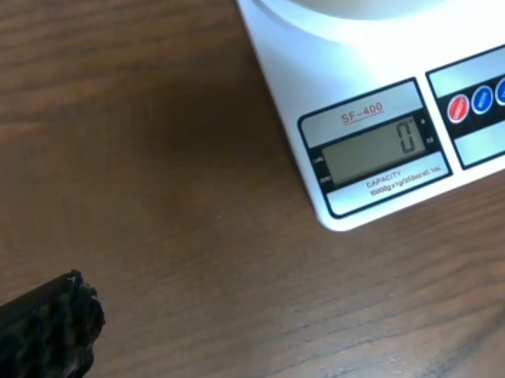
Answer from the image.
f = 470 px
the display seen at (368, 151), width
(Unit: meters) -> Around 0.020 m
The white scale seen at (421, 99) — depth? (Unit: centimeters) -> Around 24.4 cm
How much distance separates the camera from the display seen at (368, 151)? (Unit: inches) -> Around 9.4 in
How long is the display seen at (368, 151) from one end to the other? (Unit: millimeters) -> Around 50 mm
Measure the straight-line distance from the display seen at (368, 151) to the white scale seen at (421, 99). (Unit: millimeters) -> Around 40 mm
